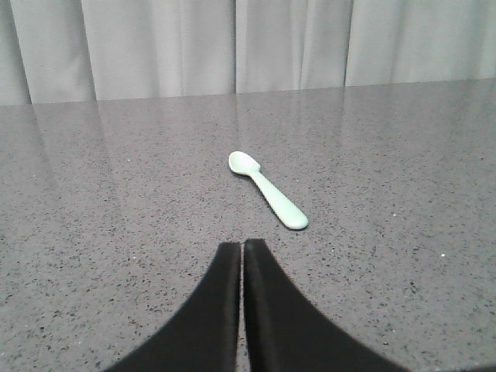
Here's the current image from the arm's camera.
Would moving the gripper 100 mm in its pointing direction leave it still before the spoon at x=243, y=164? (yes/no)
Yes
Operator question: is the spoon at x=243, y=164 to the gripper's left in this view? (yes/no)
No
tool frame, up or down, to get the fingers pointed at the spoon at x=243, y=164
Down
